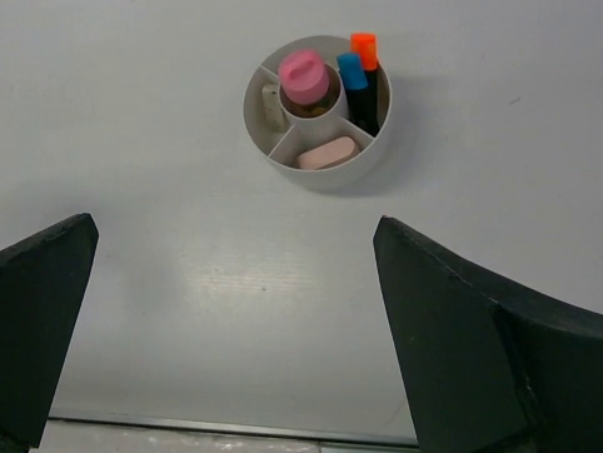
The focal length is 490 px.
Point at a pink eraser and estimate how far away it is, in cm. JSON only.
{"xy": [333, 153], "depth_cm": 48.9}
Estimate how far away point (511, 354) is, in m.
0.070
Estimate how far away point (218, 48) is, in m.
0.651
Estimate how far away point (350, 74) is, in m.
0.471
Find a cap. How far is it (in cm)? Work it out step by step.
Pixel: (303, 69)
Endpoints: (295, 51), (312, 103)
Span in pixels = sqrt((312 - 295)**2 + (103 - 51)**2) = 55 px
Actual span ~ 4.9 cm
Depth = focal length * actual span / span in pixels = 490 * 4.9 / 55 = 43.7 cm
